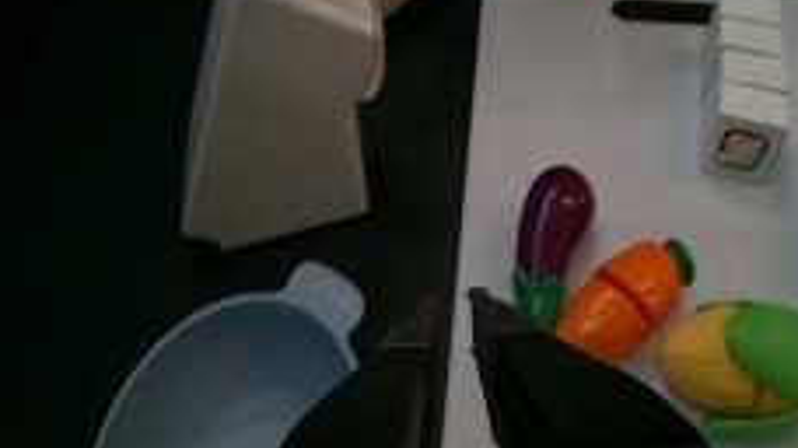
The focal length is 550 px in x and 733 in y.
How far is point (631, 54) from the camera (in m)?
0.36
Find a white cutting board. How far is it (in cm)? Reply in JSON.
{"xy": [558, 78], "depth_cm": 35.7}
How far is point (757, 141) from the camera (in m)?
0.30
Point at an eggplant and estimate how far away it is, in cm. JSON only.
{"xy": [558, 208], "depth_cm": 28.4}
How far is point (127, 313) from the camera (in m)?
0.30
